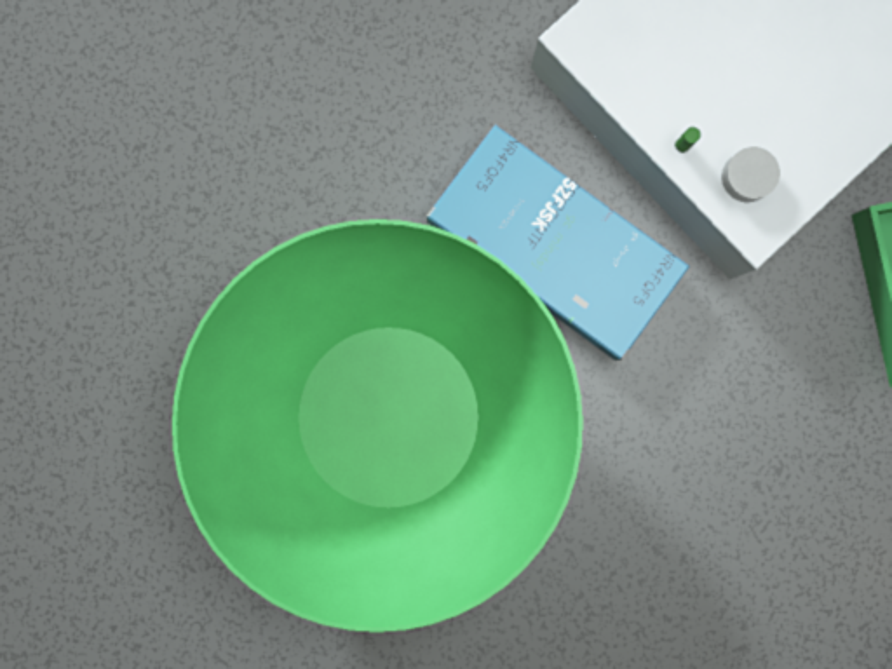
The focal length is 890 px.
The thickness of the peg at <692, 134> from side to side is 6 mm.
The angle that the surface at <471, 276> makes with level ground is 65 degrees.
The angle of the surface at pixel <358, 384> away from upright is 90 degrees.
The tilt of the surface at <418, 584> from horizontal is 63 degrees.
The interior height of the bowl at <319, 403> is 57 mm.
